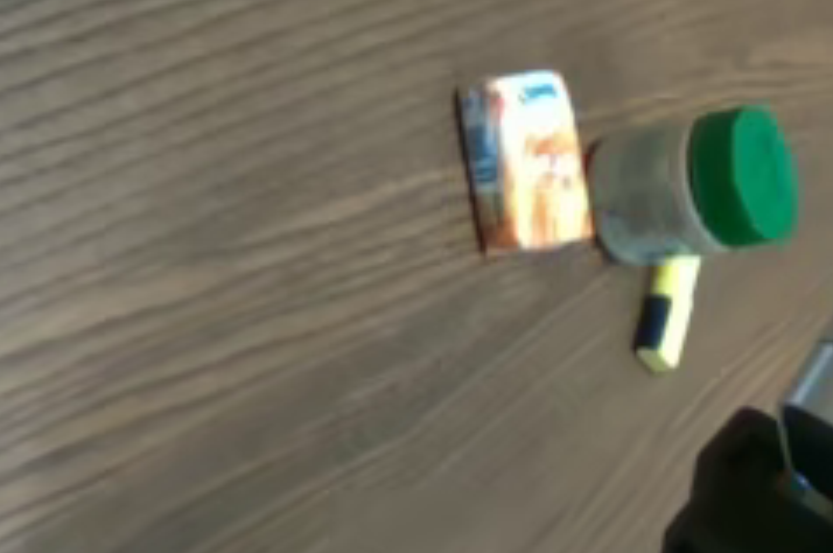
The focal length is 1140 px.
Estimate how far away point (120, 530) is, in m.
0.332
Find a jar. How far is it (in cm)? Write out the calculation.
Location: (698, 194)
Endpoints: (679, 119), (706, 253)
Size in the image = sqrt((706 - 679)**2 + (253 - 119)**2) = 137 px
Real size ~ 6.3 cm
Depth = focal length * real size / size in the image = 1140 * 6.3 / 137 = 52.4 cm
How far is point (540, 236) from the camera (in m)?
0.485
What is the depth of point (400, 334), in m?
0.439
